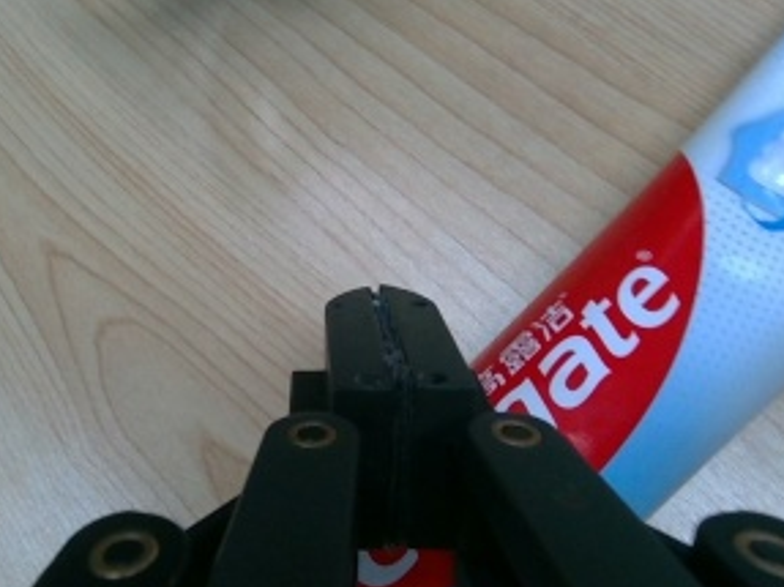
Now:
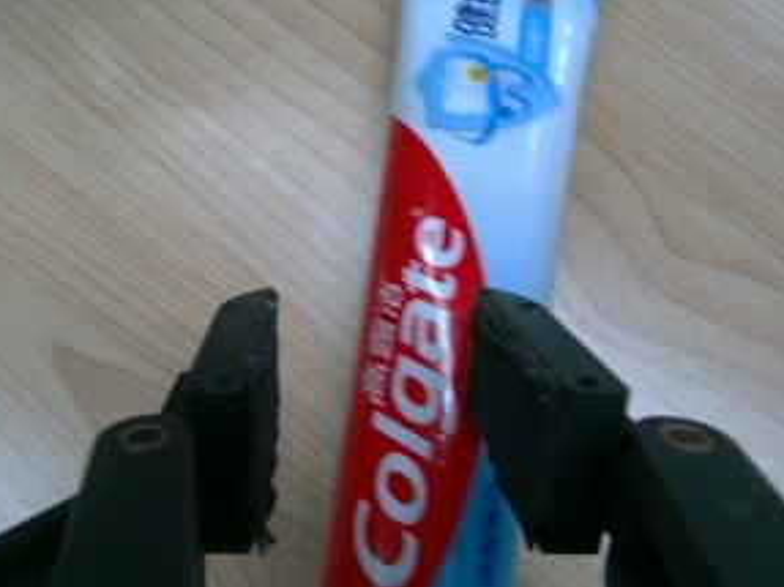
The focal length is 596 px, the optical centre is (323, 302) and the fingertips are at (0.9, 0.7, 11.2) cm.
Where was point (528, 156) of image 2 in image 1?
out of view
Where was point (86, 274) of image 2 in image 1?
[241, 357]
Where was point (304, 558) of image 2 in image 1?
out of view
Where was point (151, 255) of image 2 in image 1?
[316, 341]
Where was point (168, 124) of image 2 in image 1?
[342, 193]
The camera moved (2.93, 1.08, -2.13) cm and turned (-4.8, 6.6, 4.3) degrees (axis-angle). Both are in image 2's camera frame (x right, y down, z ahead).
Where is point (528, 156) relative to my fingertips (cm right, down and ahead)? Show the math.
Same point in image 1: out of view, so can't triangulate
Estimated depth ≈ 13.0 cm
Right of the camera = (x − centre x) × depth ÷ focal length = (528 − 323) × 13.0 ÷ 596 = 4.5 cm
Down from the camera = (y − centre y) × depth ÷ focal length = (156 − 302) × 13.0 ÷ 596 = -3.2 cm
Offset = (right, down, depth) − fingertips = (4.5, -3.2, 13.0) − (0.9, 0.7, 11.2) = (3.6, -3.9, 1.8) cm
Would closing now pinch that exact spot? no
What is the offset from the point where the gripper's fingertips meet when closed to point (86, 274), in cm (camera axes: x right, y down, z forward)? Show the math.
Same point in image 1: (241, 357)
Lens distortion: small
With the camera's turn undone = (241, 357) rotated by (4.8, -6.6, -4.3) degrees = (173, 316)
Disparity in x = 173 − 86 = 87 px
Pixels from centre = 173 − 323 = -150 px
Depth = (focal length × move right − pixels from centre × move ahead) ÷ disparity = (596 × 2.93 − (-150) × (-2.13)) ÷ 87 = (1746.28 − 319.5) ÷ 87 = 1426.78 ÷ 87 = 16.4 cm
Right of the camera = (x − centre x) × depth ÷ focal length = (86 − 323) × 16.4 ÷ 596 = -6.5 cm
Down from the camera = (y − centre y) × depth ÷ focal length = (274 − 302) × 16.4 ÷ 596 = -0.8 cm
Offset = (right, down, depth) − fingertips = (-6.5, -0.8, 16.4) − (0.9, 0.7, 11.2) = (-7.4, -1.5, 5.2) cm
Would closing now pinch that exact spot? no
